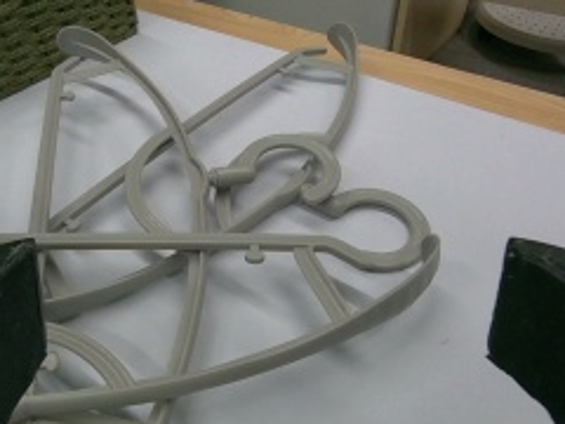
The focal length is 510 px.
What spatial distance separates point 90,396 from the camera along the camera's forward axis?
8.02 inches

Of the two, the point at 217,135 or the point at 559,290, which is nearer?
the point at 559,290

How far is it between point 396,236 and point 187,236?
12.4 cm

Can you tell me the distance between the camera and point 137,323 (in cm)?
25.9

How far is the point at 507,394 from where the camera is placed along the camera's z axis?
9.47 inches

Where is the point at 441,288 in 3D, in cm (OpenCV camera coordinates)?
(8.4, 4.1, 28.5)

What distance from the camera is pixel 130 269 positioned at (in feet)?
0.94

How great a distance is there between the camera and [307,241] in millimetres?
297

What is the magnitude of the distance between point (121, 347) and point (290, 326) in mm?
87

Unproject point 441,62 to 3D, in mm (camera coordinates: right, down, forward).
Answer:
(515, -492, 1774)

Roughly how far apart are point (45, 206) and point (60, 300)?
9.2 centimetres

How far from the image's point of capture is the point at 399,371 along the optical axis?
0.809 ft

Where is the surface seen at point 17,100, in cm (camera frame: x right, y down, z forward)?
(-23.2, -9.8, 42.6)

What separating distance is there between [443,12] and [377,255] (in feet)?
5.38

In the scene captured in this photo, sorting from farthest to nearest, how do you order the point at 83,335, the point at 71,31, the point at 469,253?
the point at 71,31 → the point at 469,253 → the point at 83,335

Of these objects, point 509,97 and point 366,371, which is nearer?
point 366,371

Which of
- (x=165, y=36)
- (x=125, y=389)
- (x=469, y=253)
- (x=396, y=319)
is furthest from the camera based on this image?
(x=165, y=36)

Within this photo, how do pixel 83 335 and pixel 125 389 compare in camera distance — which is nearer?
pixel 125 389

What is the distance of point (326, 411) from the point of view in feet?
0.75

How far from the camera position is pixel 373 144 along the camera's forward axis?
0.38 metres

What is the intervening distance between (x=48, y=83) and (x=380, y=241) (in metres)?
0.33

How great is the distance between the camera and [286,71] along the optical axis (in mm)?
456

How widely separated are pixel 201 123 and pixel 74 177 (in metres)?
0.10
